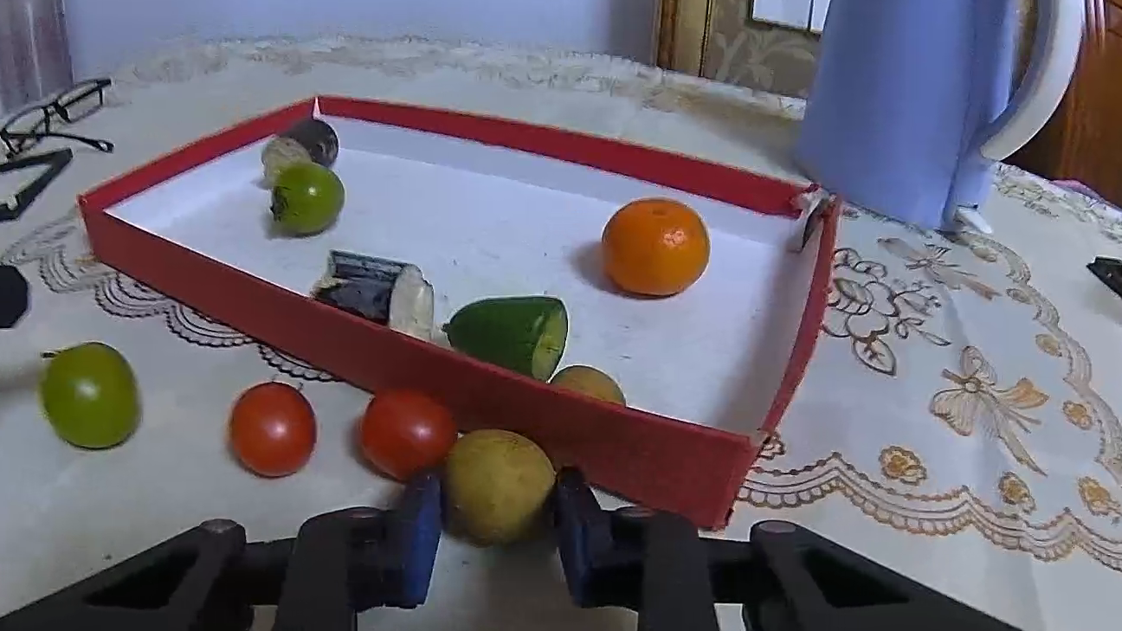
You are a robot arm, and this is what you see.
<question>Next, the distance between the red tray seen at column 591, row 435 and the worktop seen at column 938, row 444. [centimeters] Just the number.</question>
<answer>13.6</answer>
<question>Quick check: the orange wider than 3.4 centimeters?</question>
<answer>Yep</answer>
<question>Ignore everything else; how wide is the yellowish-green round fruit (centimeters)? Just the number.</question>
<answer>2.3</answer>
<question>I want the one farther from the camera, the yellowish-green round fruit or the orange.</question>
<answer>orange</answer>
